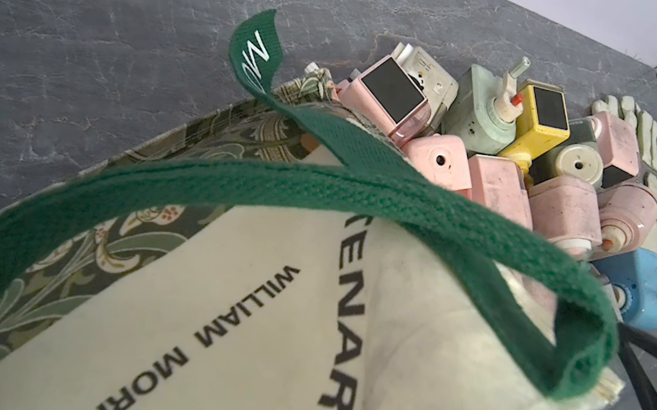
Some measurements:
<question>Looking at this photo, would you say the spot at pixel (131, 85) is nearer to the camera than the spot at pixel (477, 294)? Return JSON.</question>
<answer>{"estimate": false}</answer>
<question>Which sits closer to the camera, the spot at pixel (468, 364) or the spot at pixel (436, 129), in this frame? Return JSON.</question>
<answer>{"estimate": "spot at pixel (468, 364)"}</answer>
<question>Would you say the spot at pixel (96, 145) or the spot at pixel (624, 112) is farther from the camera? Return JSON.</question>
<answer>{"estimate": "spot at pixel (624, 112)"}</answer>
<question>Measure the straight-line distance from the spot at pixel (12, 80) to the spot at pixel (131, 85). [millimeters] No need to be exact. Return JSON.</question>
<answer>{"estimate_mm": 73}</answer>
<question>Estimate the camera's range to the spot at pixel (12, 80). [millimeters] No need to be exact. Return JSON.</question>
<answer>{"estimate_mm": 308}</answer>
